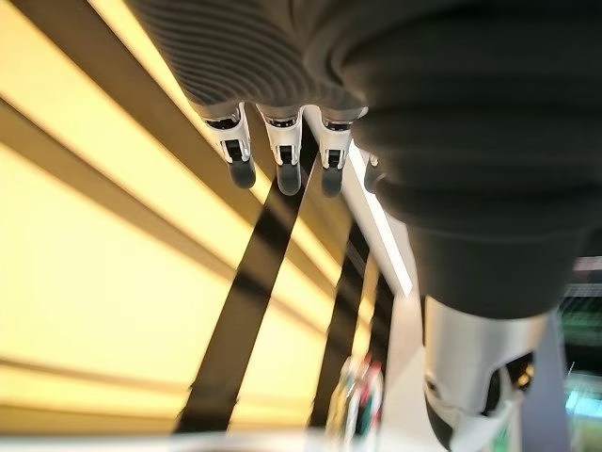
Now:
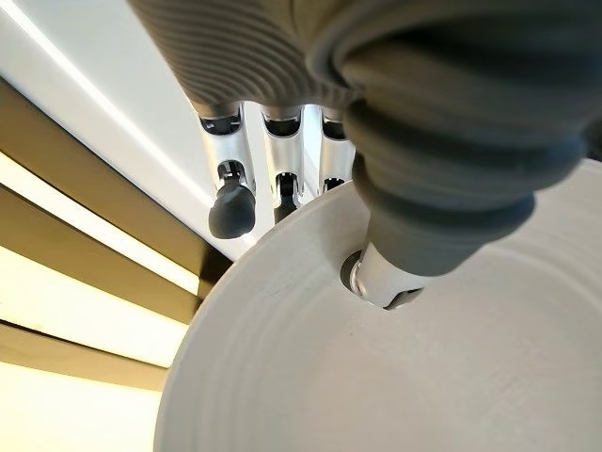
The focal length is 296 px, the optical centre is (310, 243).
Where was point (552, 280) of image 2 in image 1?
out of view
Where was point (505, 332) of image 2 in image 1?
out of view
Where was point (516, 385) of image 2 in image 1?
out of view
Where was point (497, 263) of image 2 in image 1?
out of view
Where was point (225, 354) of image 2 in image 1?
out of view
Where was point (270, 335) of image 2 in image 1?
out of view
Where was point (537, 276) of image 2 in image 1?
out of view
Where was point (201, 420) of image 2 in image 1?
out of view
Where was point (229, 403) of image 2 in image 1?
out of view
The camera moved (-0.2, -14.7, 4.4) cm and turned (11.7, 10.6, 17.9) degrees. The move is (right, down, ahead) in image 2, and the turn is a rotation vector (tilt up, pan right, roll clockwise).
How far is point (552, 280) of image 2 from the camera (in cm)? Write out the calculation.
In image 1: out of view, so can't triangulate
Estimated depth ≈ 13.3 cm
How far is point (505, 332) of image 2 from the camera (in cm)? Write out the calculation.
In image 1: out of view, so can't triangulate
Estimated depth ≈ 13.5 cm
